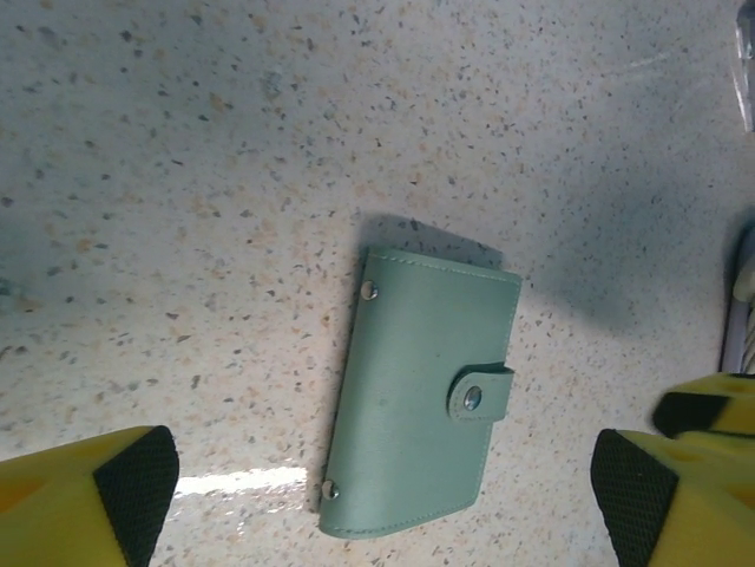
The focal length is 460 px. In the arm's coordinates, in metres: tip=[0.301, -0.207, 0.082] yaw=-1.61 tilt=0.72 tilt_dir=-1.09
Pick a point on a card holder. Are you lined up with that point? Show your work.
Card holder: pixel (419, 396)
Going straight down, the gripper lands at: (252, 364)
Offset right in the image ≈ 0.057 m
Offset up in the image ≈ -0.019 m
Image right, in the arm's axes = (cos(yaw), sin(yaw)) = (cos(-1.61), sin(-1.61)) = (-0.039, -0.999)
Image up, in the arm's axes = (-sin(yaw), cos(yaw)) = (0.999, -0.039)
Move = offset right · image right + offset up · image up = 0.057 · (-0.039, -0.999) + (-0.019) · (0.999, -0.039) = (-0.021, -0.056) m
New position = tip + move = (0.301, -0.207) + (-0.021, -0.056) = (0.280, -0.263) m
Length of the move = √((-0.021)² + (-0.056)²) = 0.060 m
Lined up (within 0.02 m)? 0.060 ≥ 0.02, so no
